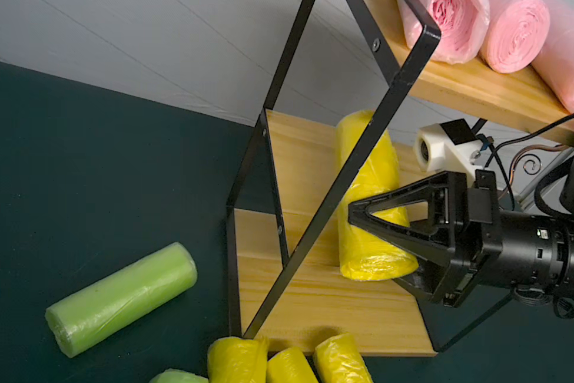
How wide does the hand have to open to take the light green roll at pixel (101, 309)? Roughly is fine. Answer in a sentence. A gripper closing on the light green roll at pixel (101, 309) needs an opening of about 2 inches.
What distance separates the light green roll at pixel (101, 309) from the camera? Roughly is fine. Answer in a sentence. Relative to the camera, the light green roll at pixel (101, 309) sits at a depth of 15 inches.
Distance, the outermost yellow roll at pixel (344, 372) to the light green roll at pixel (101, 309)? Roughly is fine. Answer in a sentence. The straight-line distance between the outermost yellow roll at pixel (344, 372) and the light green roll at pixel (101, 309) is 10 inches.
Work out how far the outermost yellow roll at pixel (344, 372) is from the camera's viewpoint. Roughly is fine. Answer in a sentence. The scene depth at the outermost yellow roll at pixel (344, 372) is 17 inches.
